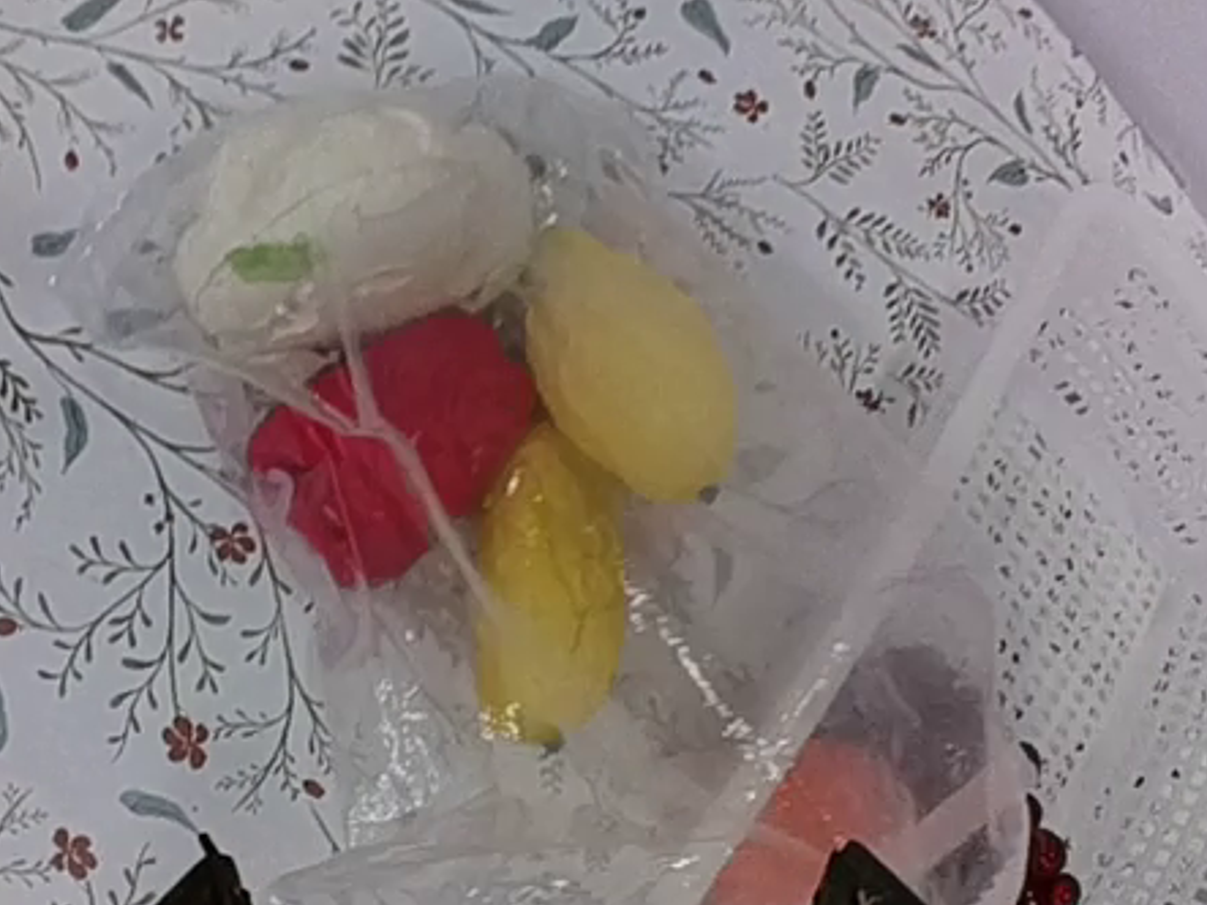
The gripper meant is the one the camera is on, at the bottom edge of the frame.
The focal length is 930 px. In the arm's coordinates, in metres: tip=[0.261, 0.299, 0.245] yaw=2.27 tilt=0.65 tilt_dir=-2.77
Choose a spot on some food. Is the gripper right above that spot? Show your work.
Food: pixel (628, 358)
Where the gripper would land: (374, 682)
Offset right in the picture ≈ 0.072 m
Offset up in the picture ≈ 0.101 m
Picture right, in the arm's axes = (cos(yaw), sin(yaw)) = (cos(2.27), sin(2.27)) = (-0.644, 0.765)
Picture up, in the arm's axes = (-sin(yaw), cos(yaw)) = (-0.765, -0.644)
Move = offset right * picture right + offset up * picture up = 0.072 * (-0.644, 0.765) + 0.101 * (-0.765, -0.644) = (-0.124, -0.010) m
Goal = tip + move = (0.261, 0.299) + (-0.124, -0.010) = (0.137, 0.289) m
Length of the move = sqrt((-0.124)^2 + (-0.010)^2) = 0.124 m
Lined up (within 0.02 m)? 0.124 >= 0.02, so no
